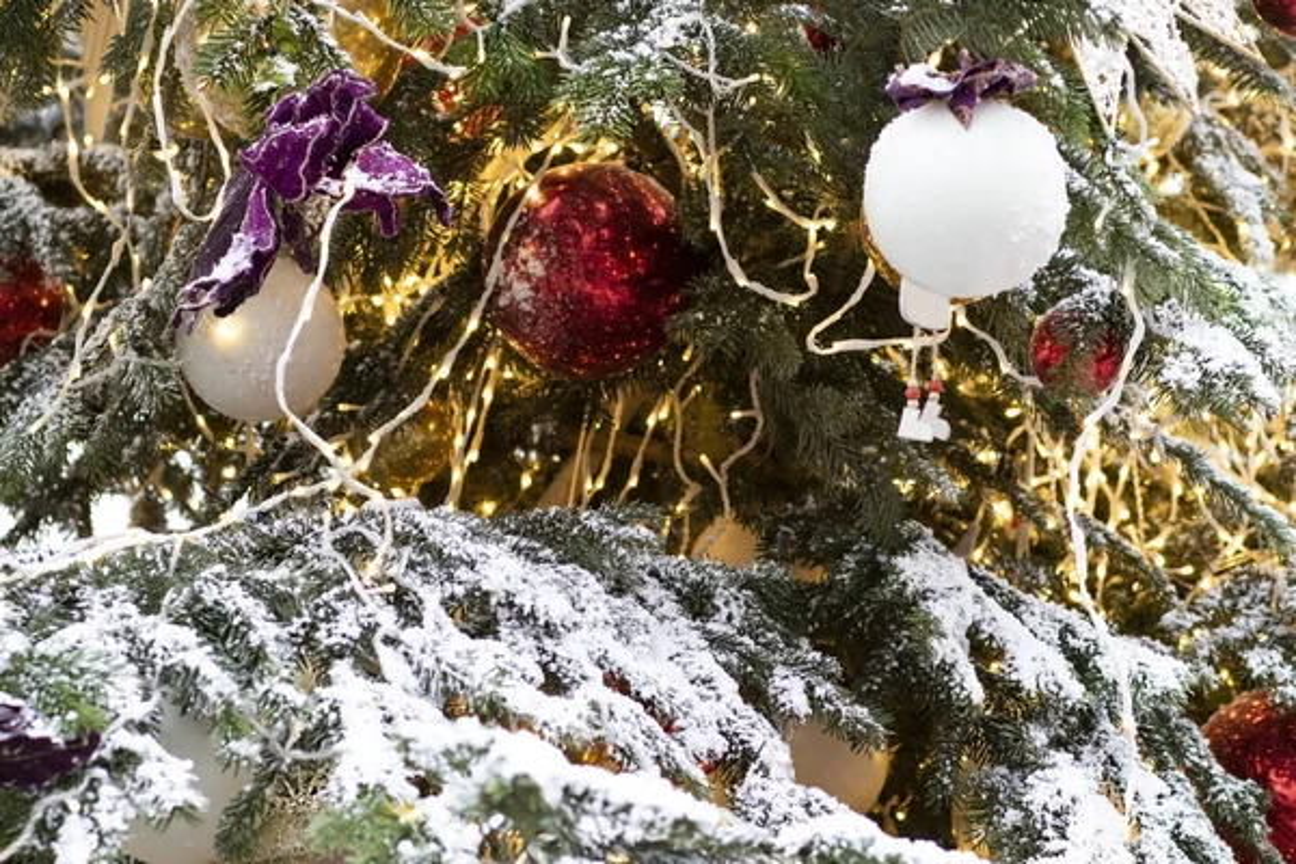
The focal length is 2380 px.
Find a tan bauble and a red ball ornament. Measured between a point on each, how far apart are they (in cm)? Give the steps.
Tan bauble: pixel (260, 346), depth ≈ 162.9 cm
Red ball ornament: pixel (590, 271), depth ≈ 171.6 cm
Offset across the image ≈ 23.2 cm
Depth offset = 171.6 - 162.9 = 8.7 cm
Straight-line distance = sqrt(offset across the image^2 + depth offset^2) = sqrt(23.2^2 + 8.7^2) = 24.8 cm
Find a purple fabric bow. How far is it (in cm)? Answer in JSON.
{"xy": [294, 180], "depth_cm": 145.2}
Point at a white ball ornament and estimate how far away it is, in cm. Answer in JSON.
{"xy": [964, 204], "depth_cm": 138.9}
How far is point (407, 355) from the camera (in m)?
1.846
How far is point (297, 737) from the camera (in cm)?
131.4
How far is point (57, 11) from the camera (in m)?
1.748
